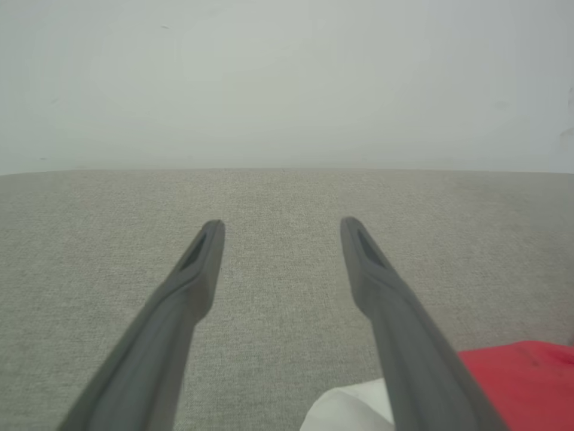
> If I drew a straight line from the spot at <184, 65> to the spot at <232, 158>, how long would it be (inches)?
About 7.3 inches.
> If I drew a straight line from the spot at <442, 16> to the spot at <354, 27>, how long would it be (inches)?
About 6.1 inches.
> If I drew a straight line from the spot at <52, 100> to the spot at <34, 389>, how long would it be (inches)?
About 20.3 inches.
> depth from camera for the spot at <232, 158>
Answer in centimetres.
The depth is 59.3 centimetres.
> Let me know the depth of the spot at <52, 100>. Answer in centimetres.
50.1 centimetres or so.
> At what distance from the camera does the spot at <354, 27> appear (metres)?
The depth is 0.472 metres.
